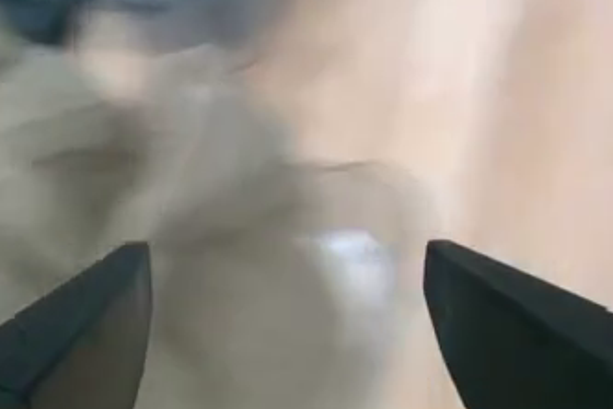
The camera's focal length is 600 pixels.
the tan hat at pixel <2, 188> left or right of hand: left
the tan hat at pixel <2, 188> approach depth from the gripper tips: 11 centimetres
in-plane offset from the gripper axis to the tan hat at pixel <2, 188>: 9 centimetres left; 3 centimetres down
